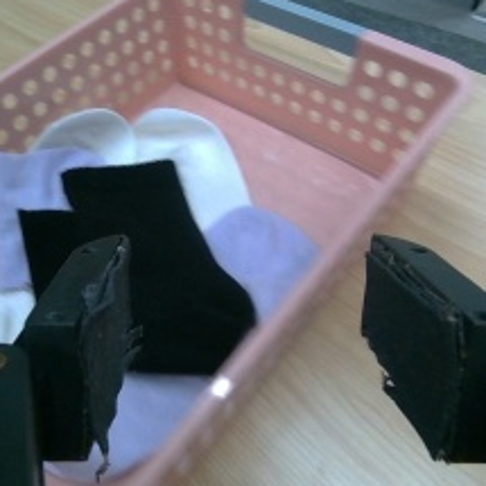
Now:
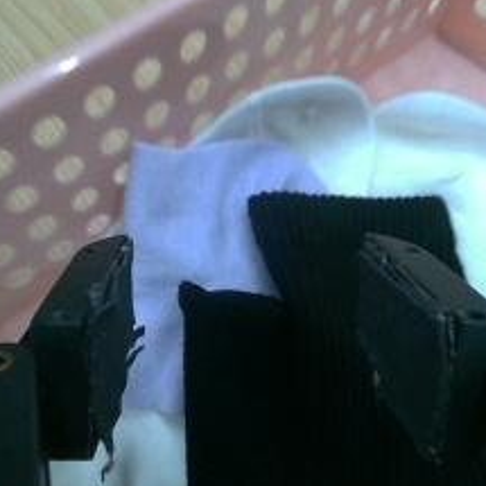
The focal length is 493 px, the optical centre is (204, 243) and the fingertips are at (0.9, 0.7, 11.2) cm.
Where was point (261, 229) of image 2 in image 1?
[66, 185]
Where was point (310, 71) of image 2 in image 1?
[86, 107]
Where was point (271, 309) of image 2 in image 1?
[69, 215]
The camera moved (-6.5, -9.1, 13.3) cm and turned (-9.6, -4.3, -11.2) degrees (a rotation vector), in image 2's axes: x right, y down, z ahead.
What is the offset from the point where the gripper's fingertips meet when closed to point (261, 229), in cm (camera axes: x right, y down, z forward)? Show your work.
Match in image 1: (66, 185)
Lens distortion: small
With the camera's turn undone = (66, 185) rotated by (9.6, 4.3, 11.2) degrees = (123, 78)
Parallax in y = 78 - 229 = -151 px
Pixels from centre = 78 - 243 = -165 px
Depth = (focal length * move down - pixels from centre * move ahead) / parallax = (493 * (-9.1) - (-165) * 13.3) / (-151) = (-4486.3 - (-2194.5)) / (-151) = -2291.8 / (-151) = 15.2 cm
Right of the camera = (x - centre x) * depth / focal length = (261 - 204) * 15.2 / 493 = 1.8 cm
Down from the camera = (y - centre y) * depth / focal length = (229 - 243) * 15.2 / 493 = -0.4 cm
From the fingertips = (right, down, depth) - fingertips = (1.8, -0.4, 15.2) - (0.9, 0.7, 11.2) = (0.9, -1.1, 4.0) cm
Between the fingers? no
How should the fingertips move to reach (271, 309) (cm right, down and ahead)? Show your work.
Match in image 1: (69, 215)
Lens distortion: small
With the camera's turn undone = (69, 215) rotated by (9.6, 4.3, 11.2) degrees = (121, 110)
Parallax in y = 110 - 309 = -199 px
Pixels from centre = 110 - 243 = -133 px
Depth = (focal length * move down - pixels from centre * move ahead) / parallax = (493 * (-9.1) - (-133) * 13.3) / (-199) = (-4486.3 - (-1768.9)) / (-199) = -2717.4 / (-199) = 13.7 cm
Right of the camera = (x - centre x) * depth / focal length = (271 - 204) * 13.7 / 493 = 1.9 cm
Down from the camera = (y - centre y) * depth / focal length = (309 - 243) * 13.7 / 493 = 1.8 cm
From the fingertips = (right, down, depth) - fingertips = (1.9, 1.8, 13.7) - (0.9, 0.7, 11.2) = (1.0, 1.1, 2.5) cm
Between the fingers? no
